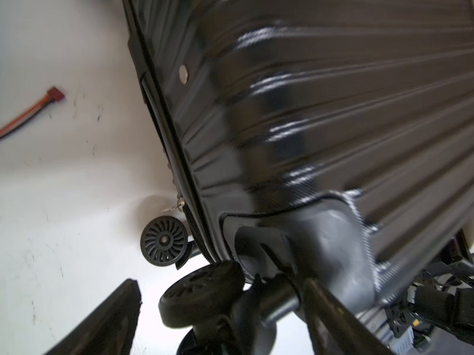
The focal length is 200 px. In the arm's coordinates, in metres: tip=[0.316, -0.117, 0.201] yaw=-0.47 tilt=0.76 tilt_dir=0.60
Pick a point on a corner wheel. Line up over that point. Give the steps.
Corner wheel: pixel (203, 292)
Going straight down, the gripper lands at: (217, 284)
Error right in the picture ~ -0.007 m
Error up in the picture ~ -0.004 m
Picture right, in the arm's axes = (cos(yaw), sin(yaw)) = (cos(-0.47), sin(-0.47)) = (0.892, -0.453)
Picture up, in the arm's axes = (-sin(yaw), cos(yaw)) = (0.453, 0.892)
Move = error right * picture right + error up * picture up = -0.007 * (0.892, -0.453) + (-0.004) * (0.453, 0.892) = (-0.008, 0.000) m
Goal = tip + move = (0.316, -0.117) + (-0.008, 0.000) = (0.308, -0.117) m
Length of the move = sqrt((-0.008)**2 + 0.000**2) = 0.008 m
Lined up before moving (within 0.02 m)? 0.008 < 0.02, so yes
